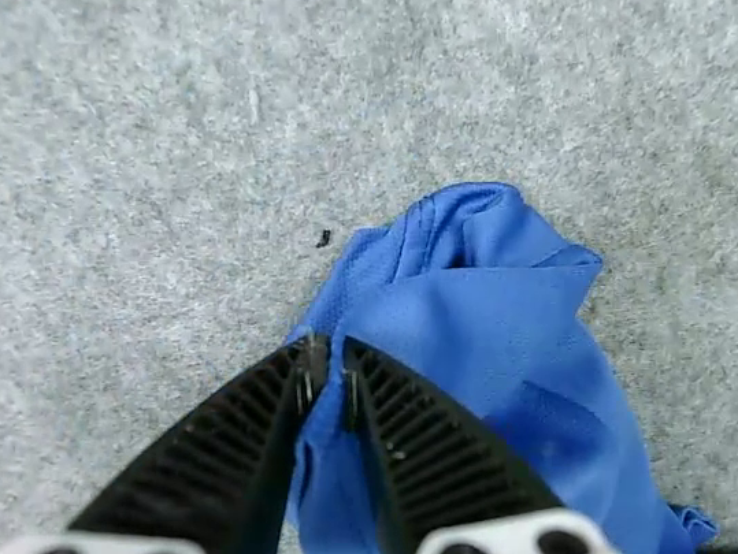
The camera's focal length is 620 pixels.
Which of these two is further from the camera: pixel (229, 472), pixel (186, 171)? pixel (186, 171)
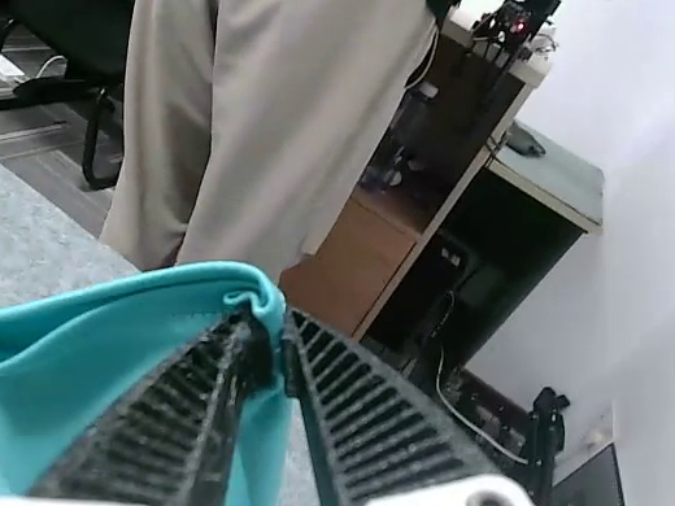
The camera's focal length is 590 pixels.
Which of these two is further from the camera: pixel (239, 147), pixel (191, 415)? pixel (239, 147)
